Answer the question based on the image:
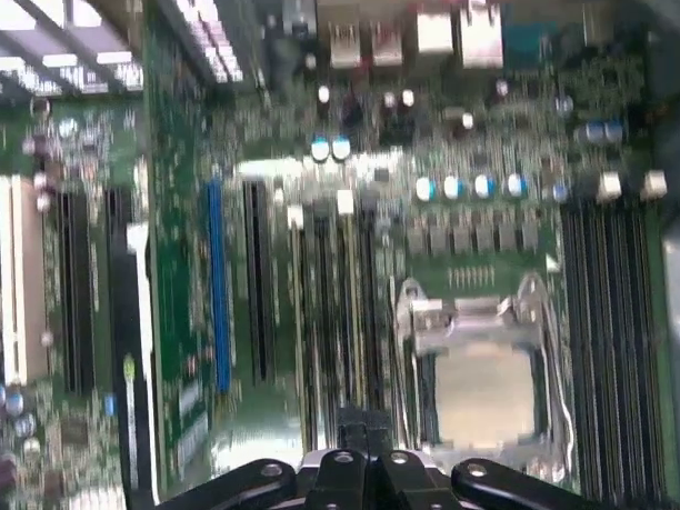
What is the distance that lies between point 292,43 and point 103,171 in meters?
0.102

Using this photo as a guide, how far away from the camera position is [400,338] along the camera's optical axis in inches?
7.75

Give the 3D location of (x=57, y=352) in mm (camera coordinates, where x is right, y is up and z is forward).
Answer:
(-126, -44, 192)

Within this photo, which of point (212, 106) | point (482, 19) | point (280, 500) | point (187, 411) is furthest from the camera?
point (212, 106)

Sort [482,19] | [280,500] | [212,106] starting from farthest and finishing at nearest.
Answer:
[212,106]
[482,19]
[280,500]

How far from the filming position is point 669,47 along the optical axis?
0.194 m

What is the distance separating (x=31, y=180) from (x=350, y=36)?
0.156 metres

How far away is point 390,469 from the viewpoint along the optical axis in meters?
0.110

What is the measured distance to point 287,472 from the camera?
0.105 m

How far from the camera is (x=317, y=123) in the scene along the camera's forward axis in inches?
7.94

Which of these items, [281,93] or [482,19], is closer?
[482,19]

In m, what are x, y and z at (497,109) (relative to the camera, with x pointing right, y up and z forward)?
(0.073, 0.068, 0.205)

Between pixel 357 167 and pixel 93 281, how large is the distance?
0.424ft

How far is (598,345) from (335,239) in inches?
5.10

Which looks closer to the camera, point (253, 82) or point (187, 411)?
point (187, 411)

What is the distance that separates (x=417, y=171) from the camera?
202 millimetres

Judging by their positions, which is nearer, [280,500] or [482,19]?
[280,500]

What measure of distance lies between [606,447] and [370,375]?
0.367 feet

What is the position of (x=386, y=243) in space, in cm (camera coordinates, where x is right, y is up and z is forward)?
(2.1, 0.5, 20.0)

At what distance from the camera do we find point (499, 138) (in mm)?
205

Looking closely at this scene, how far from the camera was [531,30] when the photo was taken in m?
0.196

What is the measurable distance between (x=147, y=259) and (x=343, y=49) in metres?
0.122

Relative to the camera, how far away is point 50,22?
142 millimetres
